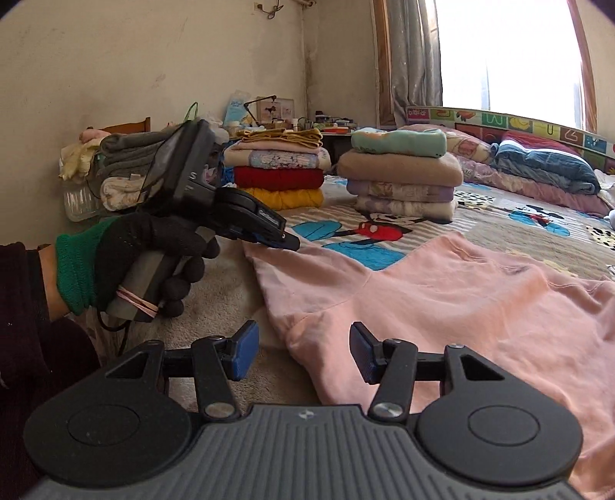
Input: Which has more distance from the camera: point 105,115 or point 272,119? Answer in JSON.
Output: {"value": "point 272,119"}
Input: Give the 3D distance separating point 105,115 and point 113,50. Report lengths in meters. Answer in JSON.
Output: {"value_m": 0.45}
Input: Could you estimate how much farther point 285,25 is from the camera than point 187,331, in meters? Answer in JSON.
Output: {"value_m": 1.65}
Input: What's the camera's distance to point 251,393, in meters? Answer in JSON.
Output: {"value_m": 0.18}
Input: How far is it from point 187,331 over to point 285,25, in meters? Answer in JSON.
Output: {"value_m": 2.67}
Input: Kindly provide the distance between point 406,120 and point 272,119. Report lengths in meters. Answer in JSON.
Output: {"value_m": 1.01}
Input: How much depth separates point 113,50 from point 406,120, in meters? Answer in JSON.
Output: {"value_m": 0.60}
